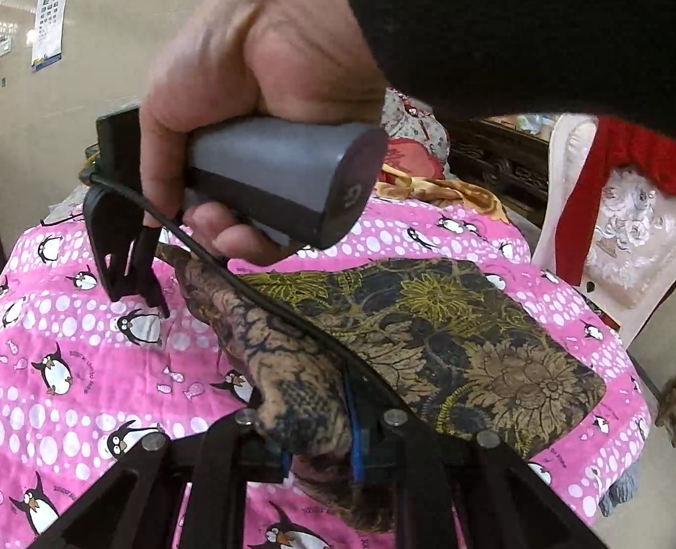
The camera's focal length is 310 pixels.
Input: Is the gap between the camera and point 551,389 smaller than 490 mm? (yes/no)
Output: Yes.
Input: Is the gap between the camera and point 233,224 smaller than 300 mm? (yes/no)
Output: Yes.
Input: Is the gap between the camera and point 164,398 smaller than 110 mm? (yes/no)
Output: No.
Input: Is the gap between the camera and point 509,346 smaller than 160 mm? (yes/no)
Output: No.
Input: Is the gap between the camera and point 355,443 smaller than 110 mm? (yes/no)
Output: Yes.
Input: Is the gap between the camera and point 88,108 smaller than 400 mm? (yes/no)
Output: No.
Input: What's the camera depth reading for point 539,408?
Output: 202 mm.
